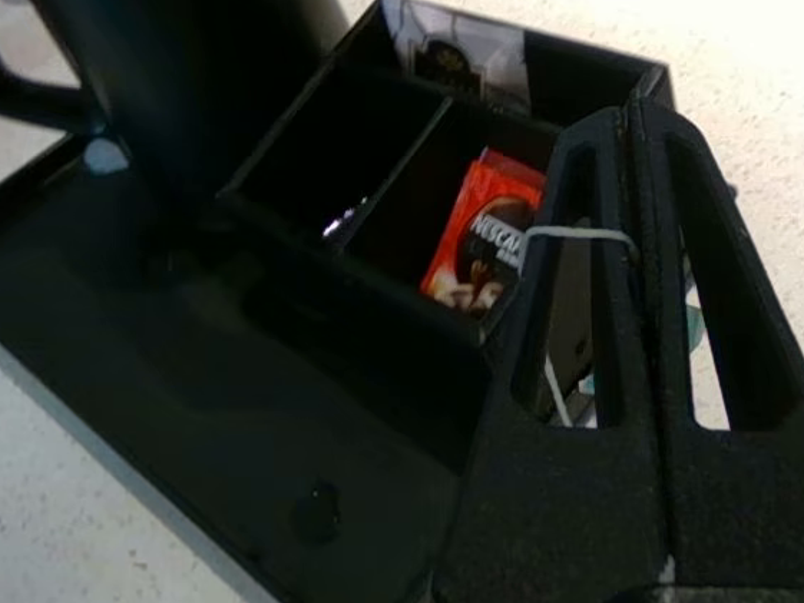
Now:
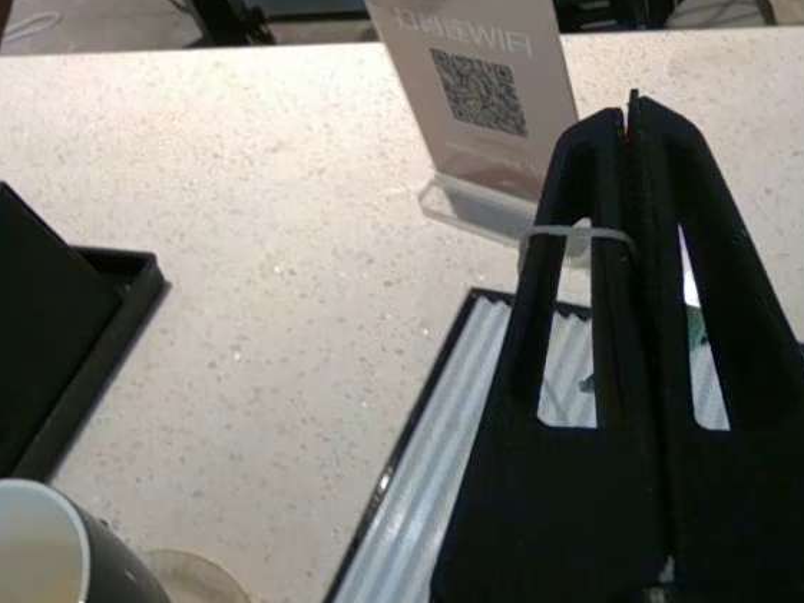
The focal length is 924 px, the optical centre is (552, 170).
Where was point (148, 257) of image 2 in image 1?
[730, 190]
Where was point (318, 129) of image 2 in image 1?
out of view
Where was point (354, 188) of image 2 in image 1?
out of view
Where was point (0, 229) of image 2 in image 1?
[652, 120]
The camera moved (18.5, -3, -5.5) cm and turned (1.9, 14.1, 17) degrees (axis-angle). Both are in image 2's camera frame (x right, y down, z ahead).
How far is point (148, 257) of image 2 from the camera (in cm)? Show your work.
Same point in image 1: (730, 190)
Lens distortion: small
Corrected for the turn = (730, 190) rotated by (-1.9, -14.1, -17) degrees = (506, 201)
Shift in x = 506 - 148 = 358 px
Pixels from centre = 506 - 552 = -46 px
Depth = (focal length × move right - pixels from centre × move ahead) / shift = (924 × 18.5 - (-46) × (-5.5)) / 358 = (17094 - 253) / 358 = 16841 / 358 = 47.0 cm
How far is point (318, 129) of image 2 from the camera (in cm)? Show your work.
Same point in image 1: out of view, so can't triangulate
Estimated depth ≈ 53.5 cm
